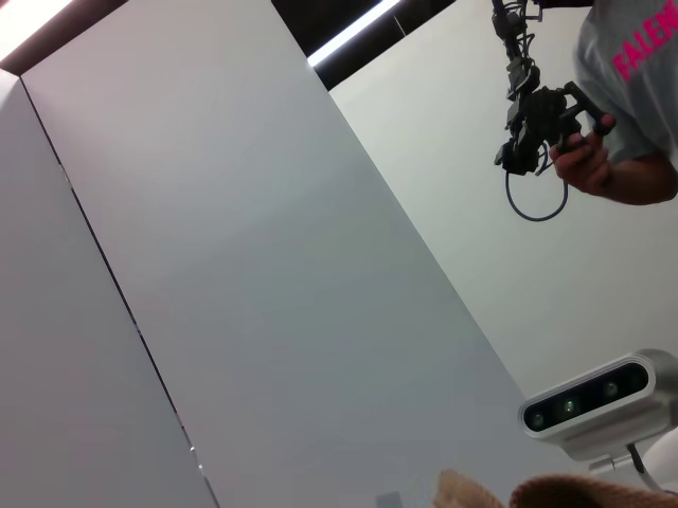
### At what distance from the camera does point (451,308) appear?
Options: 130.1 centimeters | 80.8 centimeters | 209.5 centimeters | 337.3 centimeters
80.8 centimeters

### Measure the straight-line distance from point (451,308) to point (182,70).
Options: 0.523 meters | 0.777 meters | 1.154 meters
0.523 meters

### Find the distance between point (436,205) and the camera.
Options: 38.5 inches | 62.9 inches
62.9 inches

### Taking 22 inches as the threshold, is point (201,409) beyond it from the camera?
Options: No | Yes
Yes

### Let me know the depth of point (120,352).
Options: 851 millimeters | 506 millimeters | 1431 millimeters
851 millimeters

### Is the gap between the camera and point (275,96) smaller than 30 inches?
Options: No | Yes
No

